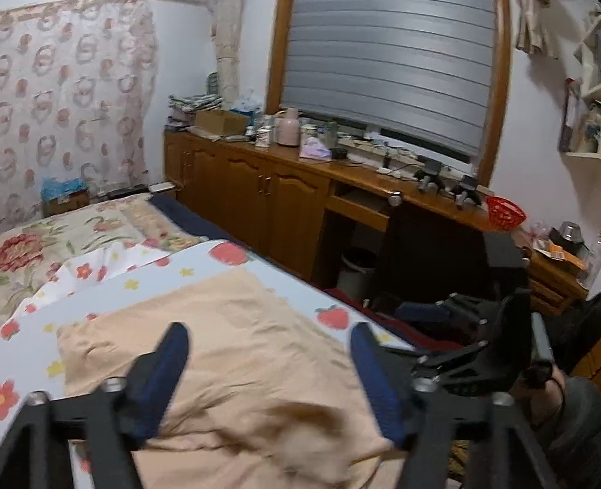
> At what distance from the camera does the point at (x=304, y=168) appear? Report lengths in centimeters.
131
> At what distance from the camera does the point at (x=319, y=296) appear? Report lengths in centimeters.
42
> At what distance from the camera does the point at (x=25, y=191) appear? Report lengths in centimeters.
113
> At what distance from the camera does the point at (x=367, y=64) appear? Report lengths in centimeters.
138
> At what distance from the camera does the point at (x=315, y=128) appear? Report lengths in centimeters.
154
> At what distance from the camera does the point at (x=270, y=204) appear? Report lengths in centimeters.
149
